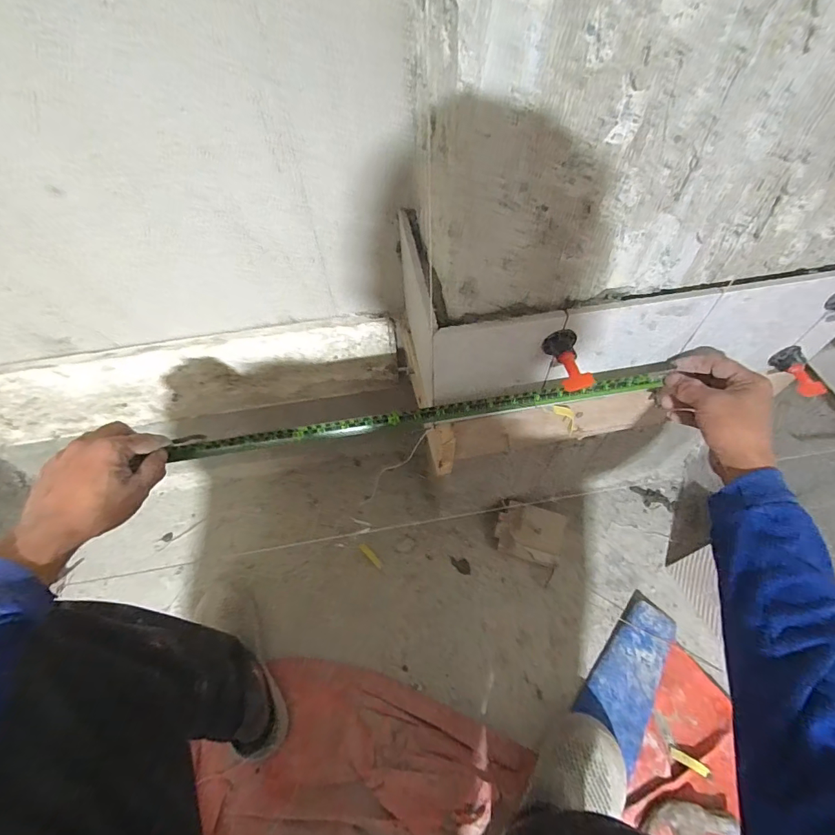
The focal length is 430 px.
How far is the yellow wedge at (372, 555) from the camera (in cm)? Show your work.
Edges: (361, 544), (381, 569)
Physical size ≈ 5.8 cm
Apparent size = √((381 − 361)² + (569 − 544)²) = 32 px
Distance from the camera = focal length × physical size / apparent size = 430 × 5.8 / 32 = 77.9 cm
